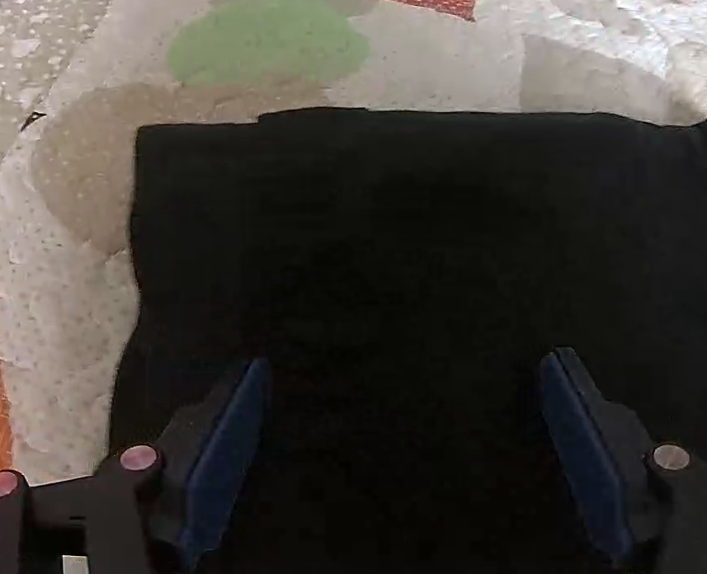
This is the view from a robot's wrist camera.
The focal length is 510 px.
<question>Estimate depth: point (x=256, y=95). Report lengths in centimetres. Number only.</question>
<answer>21</answer>
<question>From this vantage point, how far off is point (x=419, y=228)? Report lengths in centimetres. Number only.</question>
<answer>13</answer>
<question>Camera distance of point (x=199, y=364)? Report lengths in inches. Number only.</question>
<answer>5</answer>
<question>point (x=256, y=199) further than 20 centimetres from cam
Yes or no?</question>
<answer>No</answer>
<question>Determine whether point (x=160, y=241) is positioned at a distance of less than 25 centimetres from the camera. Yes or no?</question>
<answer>Yes</answer>
